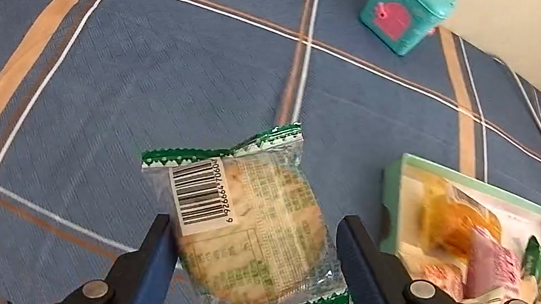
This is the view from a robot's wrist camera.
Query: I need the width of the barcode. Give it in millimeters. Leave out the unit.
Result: 16
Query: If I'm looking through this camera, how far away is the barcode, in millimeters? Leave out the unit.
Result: 108
